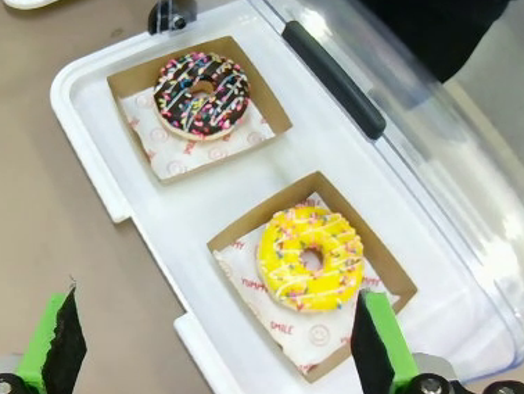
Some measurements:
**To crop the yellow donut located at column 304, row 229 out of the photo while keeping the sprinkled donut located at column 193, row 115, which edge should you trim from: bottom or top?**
bottom

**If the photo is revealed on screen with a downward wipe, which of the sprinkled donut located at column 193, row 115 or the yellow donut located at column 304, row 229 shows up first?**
the sprinkled donut

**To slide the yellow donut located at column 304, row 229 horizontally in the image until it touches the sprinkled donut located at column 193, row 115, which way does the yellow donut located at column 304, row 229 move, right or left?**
left

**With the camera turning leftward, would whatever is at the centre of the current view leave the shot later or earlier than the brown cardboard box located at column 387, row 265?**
later

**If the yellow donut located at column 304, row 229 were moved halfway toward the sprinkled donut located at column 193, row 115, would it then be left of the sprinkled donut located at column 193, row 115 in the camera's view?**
no

